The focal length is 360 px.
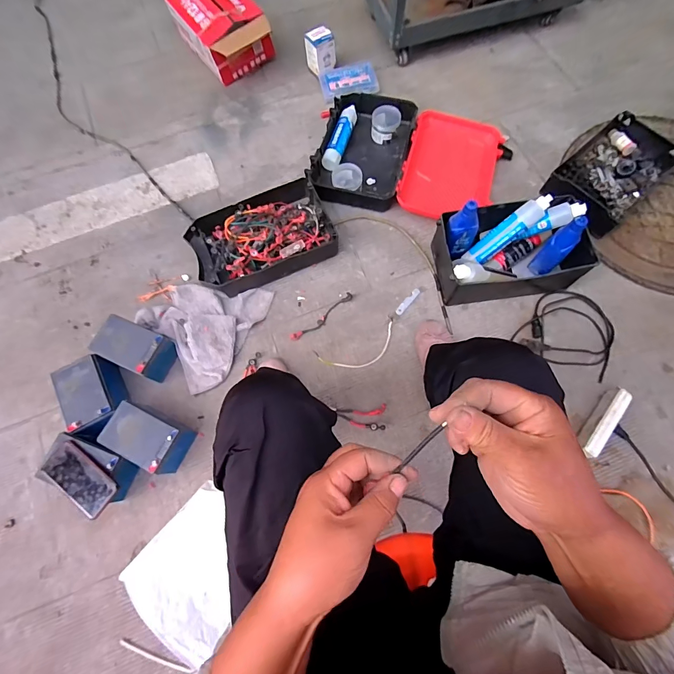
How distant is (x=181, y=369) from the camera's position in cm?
87.9

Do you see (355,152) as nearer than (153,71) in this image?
Yes

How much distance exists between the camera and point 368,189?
41.06 inches

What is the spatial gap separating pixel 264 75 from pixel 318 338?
96.7cm

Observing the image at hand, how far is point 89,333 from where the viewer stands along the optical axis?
939mm

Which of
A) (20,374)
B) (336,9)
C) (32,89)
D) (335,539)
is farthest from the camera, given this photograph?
(336,9)

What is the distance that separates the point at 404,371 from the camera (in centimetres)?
87.0

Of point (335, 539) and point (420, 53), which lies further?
point (420, 53)

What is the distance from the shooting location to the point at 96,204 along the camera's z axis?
1072 millimetres

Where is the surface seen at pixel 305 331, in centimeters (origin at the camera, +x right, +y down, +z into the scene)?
(-8.0, -1.3, 91.5)

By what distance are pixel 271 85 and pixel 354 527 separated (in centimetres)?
138.5

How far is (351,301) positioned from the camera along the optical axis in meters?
0.94

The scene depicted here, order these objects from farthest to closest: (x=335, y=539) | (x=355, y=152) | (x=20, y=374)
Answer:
(x=355, y=152)
(x=20, y=374)
(x=335, y=539)

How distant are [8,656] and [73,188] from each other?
1146mm

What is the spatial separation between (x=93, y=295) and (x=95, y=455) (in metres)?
0.46

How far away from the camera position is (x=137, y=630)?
2.340 feet

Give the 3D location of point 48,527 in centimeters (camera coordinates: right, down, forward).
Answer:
(-61.7, 40.7, 78.0)

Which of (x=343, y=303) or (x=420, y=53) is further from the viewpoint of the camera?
(x=420, y=53)

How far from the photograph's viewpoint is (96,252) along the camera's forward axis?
1009mm

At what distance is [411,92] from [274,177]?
0.54 m

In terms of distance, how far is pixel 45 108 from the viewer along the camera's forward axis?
119.0 centimetres

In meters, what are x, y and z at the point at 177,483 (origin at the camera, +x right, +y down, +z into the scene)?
(-0.358, 0.330, 0.820)

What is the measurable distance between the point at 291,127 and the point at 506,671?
1.28 m
